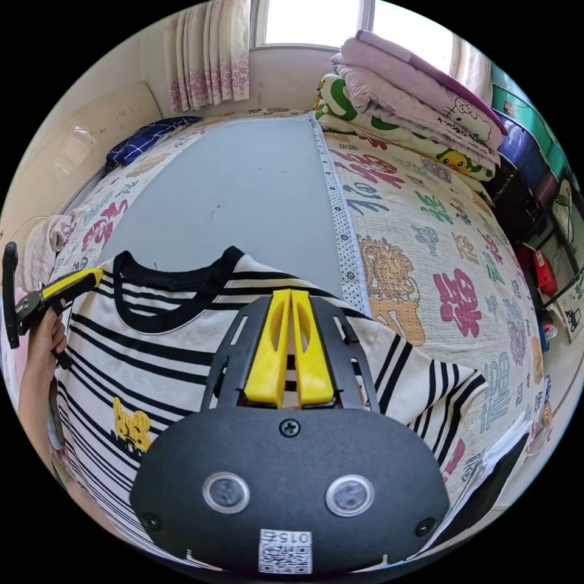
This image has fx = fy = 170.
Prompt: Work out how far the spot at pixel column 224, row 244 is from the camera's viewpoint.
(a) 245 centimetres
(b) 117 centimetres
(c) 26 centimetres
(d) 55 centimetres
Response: c

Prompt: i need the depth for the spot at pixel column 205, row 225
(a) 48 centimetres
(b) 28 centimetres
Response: b

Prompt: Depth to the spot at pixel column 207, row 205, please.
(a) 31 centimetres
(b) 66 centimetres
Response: a

